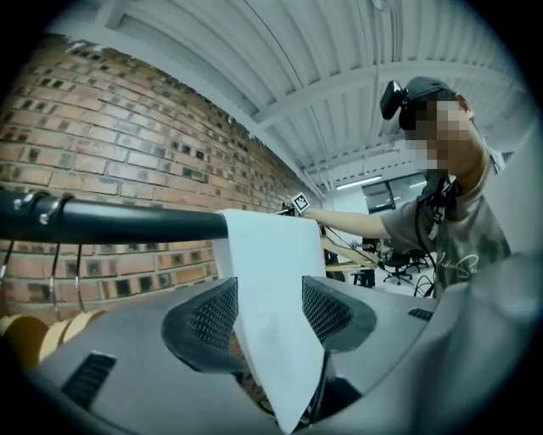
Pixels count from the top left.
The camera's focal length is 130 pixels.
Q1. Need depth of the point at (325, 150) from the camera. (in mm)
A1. ~2153mm

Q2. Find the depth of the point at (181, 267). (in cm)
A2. ~40.0cm

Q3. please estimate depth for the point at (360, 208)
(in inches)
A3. ~135.2in

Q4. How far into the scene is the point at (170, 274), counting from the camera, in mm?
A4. ~358mm

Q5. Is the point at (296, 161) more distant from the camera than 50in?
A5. yes

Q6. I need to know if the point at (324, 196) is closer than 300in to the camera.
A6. yes

